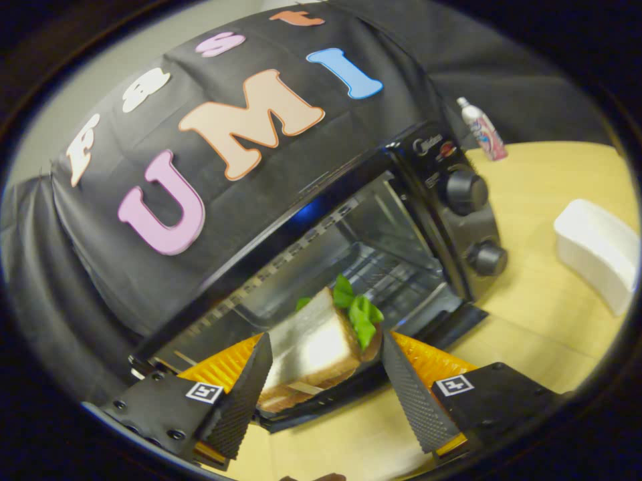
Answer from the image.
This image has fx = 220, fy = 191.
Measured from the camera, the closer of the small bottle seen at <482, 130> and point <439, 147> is point <439, 147>.
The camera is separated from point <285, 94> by 527 millimetres.
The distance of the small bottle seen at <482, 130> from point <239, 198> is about 676 millimetres.
